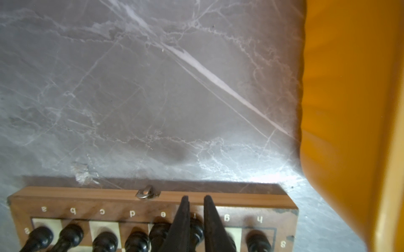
1. distance from fingertips to the empty yellow tub at pixel x=339, y=109 (cm)?
9.3 centimeters
